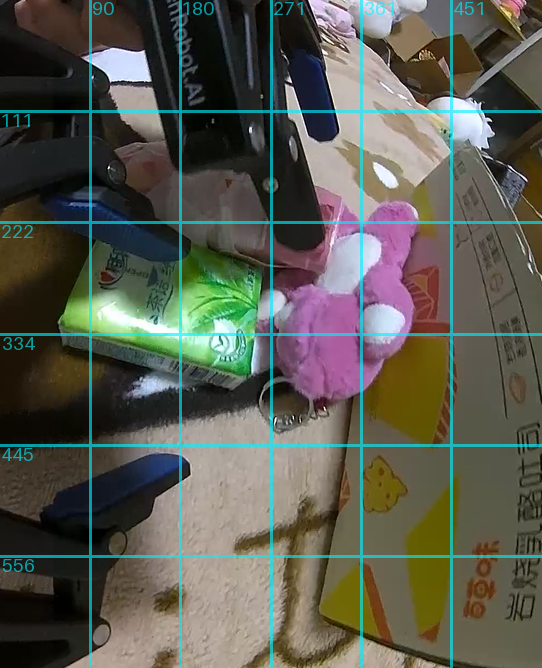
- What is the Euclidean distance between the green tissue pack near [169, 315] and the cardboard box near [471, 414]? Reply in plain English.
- The actual distance between the green tissue pack near [169, 315] and the cardboard box near [471, 414] is close to 111 mm.
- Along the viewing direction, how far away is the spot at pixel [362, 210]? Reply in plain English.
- The distance from the camera to the spot at pixel [362, 210] comes out to 258 mm.
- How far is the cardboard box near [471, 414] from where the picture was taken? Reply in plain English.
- By my estimate, the cardboard box near [471, 414] is 96 mm from the camera.
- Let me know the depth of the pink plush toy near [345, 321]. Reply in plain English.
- Relative to the camera, the pink plush toy near [345, 321] sits at a depth of 132 mm.
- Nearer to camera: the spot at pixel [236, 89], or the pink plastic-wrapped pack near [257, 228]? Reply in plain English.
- For the spot at pixel [236, 89] versus the pink plastic-wrapped pack near [257, 228], closer to the camera is the spot at pixel [236, 89].
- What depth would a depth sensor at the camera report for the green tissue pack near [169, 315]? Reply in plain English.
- Seen from the camera, the green tissue pack near [169, 315] lies at a depth of 120 mm.
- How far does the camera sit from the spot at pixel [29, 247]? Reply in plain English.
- Looking through the camera, the spot at pixel [29, 247] is about 131 mm away.
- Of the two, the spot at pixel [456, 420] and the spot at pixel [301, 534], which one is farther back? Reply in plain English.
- Comparing the spot at pixel [301, 534] and the spot at pixel [456, 420], the more distant object is the spot at pixel [301, 534].
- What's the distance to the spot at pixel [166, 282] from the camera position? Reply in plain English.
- The distance between the lens and the spot at pixel [166, 282] is 124 mm.
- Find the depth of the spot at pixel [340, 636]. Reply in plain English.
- From the viewpoint of this photo, the spot at pixel [340, 636] is 110 mm away.
